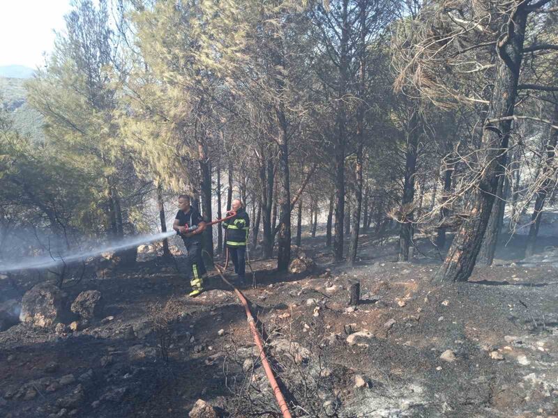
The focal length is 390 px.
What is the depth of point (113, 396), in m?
4.434
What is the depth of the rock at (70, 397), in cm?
426.6
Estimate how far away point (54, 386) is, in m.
4.586
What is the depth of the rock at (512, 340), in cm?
494.1
